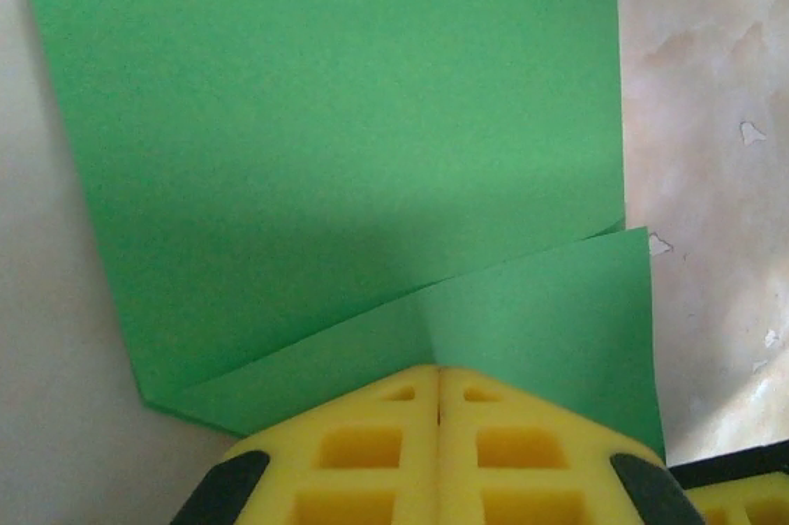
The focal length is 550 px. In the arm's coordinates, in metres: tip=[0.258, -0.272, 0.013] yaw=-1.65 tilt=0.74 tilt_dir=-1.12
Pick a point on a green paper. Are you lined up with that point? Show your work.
Green paper: pixel (552, 323)
Spot straight below the gripper: (431, 390)
Offset right in the image ≈ 0.030 m
Offset up in the image ≈ 0.006 m
Image right, in the arm's axes = (cos(yaw), sin(yaw)) = (cos(-1.65), sin(-1.65)) = (-0.079, -0.997)
Image up, in the arm's axes = (-sin(yaw), cos(yaw)) = (0.997, -0.079)
Move = offset right × image right + offset up × image up = 0.030 × (-0.079, -0.997) + 0.006 × (0.997, -0.079) = (0.004, -0.030) m
New position = tip + move = (0.258, -0.272) + (0.004, -0.030) = (0.262, -0.302) m
Distance to move = √(0.004² + (-0.030)²) = 0.030 m
Lined up (within 0.02 m)? 0.030 ≥ 0.02, so no
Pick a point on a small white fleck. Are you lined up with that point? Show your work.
Small white fleck: pixel (751, 134)
Spot straight below the gripper: (431, 390)
Offset right in the image ≈ 0.114 m
Offset up in the image ≈ 0.045 m
Image right, in the arm's axes = (cos(yaw), sin(yaw)) = (cos(-1.65), sin(-1.65)) = (-0.079, -0.997)
Image up, in the arm's axes = (-sin(yaw), cos(yaw)) = (0.997, -0.079)
Move = offset right × image right + offset up × image up = 0.114 × (-0.079, -0.997) + 0.045 × (0.997, -0.079) = (0.036, -0.117) m
New position = tip + move = (0.258, -0.272) + (0.036, -0.117) = (0.294, -0.389) m
Distance to move = √(0.036² + (-0.117)²) = 0.122 m
Lined up (within 0.02 m)? 0.122 ≥ 0.02, so no
